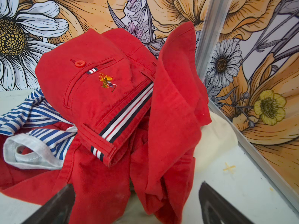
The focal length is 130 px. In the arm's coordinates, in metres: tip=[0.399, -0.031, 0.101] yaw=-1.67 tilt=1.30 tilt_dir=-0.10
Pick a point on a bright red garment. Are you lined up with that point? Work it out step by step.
Bright red garment: at (96, 100)
Where the gripper would land if lowered straight down: (137, 217)
Error right in the picture ≈ -0.049 m
Error up in the picture ≈ 0.098 m
Picture right, in the arm's axes = (cos(yaw), sin(yaw)) = (cos(-1.67), sin(-1.67)) = (-0.099, -0.995)
Picture up, in the arm's axes = (-sin(yaw), cos(yaw)) = (0.995, -0.099)
Move = error right * picture right + error up * picture up = -0.049 * (-0.099, -0.995) + 0.098 * (0.995, -0.099) = (0.102, 0.039) m
Goal = tip + move = (0.399, -0.031) + (0.102, 0.039) = (0.501, 0.008) m
Distance to move = sqrt(0.102^2 + 0.039^2) = 0.109 m
Lined up (within 0.02 m)? 0.109 >= 0.02, so no
